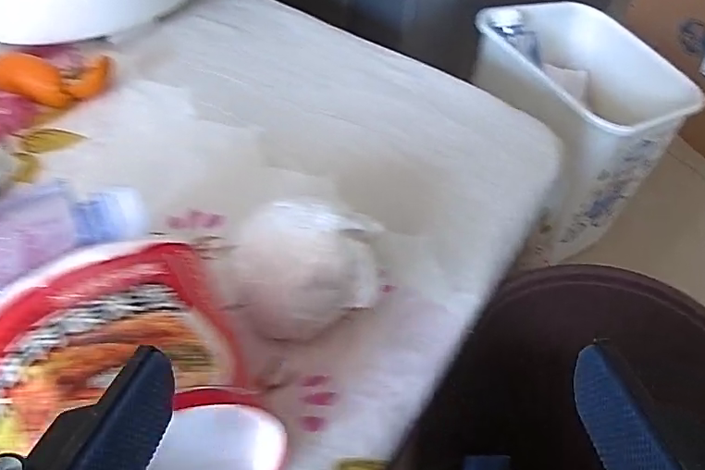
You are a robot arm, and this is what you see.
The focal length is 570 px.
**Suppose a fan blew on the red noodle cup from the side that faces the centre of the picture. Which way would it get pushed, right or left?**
left

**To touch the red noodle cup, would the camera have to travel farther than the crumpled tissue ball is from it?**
no

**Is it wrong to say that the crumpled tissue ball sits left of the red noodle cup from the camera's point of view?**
yes

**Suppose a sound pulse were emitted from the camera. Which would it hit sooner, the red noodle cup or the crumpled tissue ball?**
the red noodle cup

